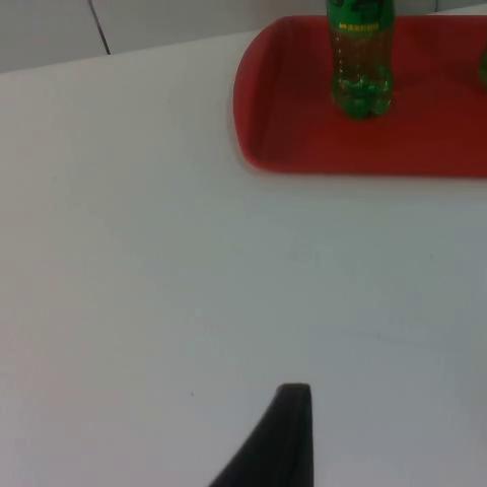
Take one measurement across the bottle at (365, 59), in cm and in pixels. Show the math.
Real span ≈ 5.4 cm
Edge pixels: (334, 59), (391, 59)
Span in pixels = 391 - 334 = 57 px
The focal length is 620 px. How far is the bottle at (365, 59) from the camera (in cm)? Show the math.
Distance = focal length · real span / span in pixels = 620 · 5.4 / 57 = 58.7 cm
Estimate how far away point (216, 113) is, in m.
0.641
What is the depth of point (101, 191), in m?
0.574
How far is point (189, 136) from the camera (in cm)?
61.9
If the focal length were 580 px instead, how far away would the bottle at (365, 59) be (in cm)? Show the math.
Distance = focal length · real span / span in pixels = 580 · 5.4 / 57 = 54.9 cm
